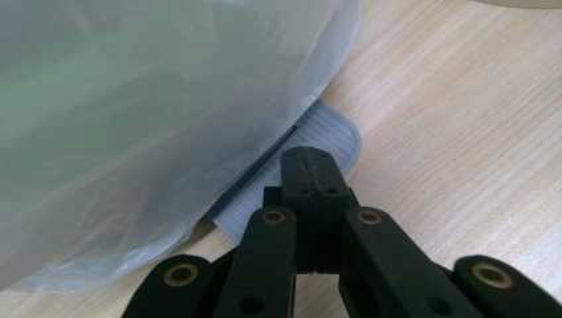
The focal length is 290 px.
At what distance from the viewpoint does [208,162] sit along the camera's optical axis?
87 mm

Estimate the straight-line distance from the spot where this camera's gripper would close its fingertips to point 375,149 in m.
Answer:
0.035

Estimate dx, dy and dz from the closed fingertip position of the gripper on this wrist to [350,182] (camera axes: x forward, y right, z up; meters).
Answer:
(0.008, 0.019, -0.003)

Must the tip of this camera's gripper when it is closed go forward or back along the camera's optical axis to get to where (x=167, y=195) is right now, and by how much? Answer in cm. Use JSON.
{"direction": "back", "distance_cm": 2.8}

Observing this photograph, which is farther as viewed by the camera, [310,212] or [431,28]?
[431,28]

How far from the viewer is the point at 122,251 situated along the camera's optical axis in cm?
8.7

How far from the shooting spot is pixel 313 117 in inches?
4.81

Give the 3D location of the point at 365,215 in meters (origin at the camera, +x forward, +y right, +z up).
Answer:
(0.071, 0.021, -0.014)

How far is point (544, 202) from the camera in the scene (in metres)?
0.101

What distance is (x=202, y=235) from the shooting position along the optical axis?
125mm

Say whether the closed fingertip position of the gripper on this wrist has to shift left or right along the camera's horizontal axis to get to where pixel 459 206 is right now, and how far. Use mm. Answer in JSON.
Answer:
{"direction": "right", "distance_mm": 57}

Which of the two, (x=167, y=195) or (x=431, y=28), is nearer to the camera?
(x=167, y=195)

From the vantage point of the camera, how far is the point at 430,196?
0.111 m

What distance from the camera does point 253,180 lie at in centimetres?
11.2

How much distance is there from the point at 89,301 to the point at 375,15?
20.1cm

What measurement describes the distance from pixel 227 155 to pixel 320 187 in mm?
33

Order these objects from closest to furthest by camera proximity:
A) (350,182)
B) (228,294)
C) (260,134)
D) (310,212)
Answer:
(228,294) < (310,212) < (260,134) < (350,182)

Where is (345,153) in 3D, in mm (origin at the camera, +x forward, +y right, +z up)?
(116, 27, 2)

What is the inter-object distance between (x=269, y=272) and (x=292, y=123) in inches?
2.37

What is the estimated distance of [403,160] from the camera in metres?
0.120

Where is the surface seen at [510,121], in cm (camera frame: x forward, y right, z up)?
(11.7, 9.5, 1.5)

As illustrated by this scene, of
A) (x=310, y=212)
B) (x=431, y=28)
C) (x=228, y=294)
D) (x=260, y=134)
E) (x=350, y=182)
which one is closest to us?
(x=228, y=294)

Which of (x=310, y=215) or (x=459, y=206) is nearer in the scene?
(x=310, y=215)

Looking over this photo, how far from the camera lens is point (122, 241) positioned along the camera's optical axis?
3.31 inches

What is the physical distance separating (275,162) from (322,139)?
0.022 m

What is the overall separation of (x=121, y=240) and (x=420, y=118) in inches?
4.88

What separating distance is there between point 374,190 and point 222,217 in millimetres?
62
